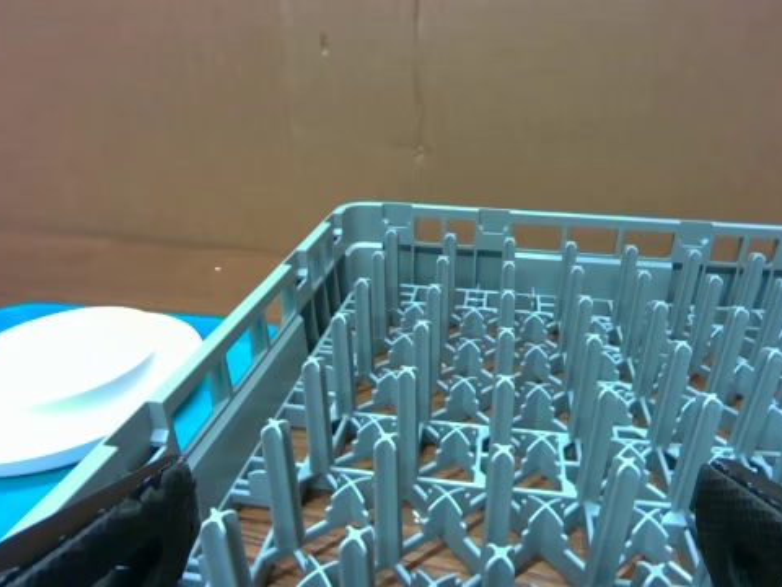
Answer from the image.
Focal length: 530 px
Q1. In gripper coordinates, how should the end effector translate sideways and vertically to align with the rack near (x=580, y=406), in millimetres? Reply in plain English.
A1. The sideways and vertical offset from the gripper's axis to the rack near (x=580, y=406) is 89 millimetres to the right and 145 millimetres down.

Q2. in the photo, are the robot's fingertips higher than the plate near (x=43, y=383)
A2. No.

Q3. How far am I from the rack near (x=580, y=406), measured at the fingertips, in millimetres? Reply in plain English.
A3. Distance from the claw tips to the rack near (x=580, y=406) is estimated at 276 millimetres.

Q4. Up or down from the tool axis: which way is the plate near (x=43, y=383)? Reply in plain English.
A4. For pointing at the plate near (x=43, y=383), the required vertical shift in the gripper's frame is down.

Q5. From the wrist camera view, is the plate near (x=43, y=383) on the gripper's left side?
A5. yes

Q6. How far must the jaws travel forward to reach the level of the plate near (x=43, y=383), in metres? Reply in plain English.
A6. The plate near (x=43, y=383) lies ahead of the gripper tips, along the gripper axis, by 0.20 metres.

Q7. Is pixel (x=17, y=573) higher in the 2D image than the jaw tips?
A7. No.

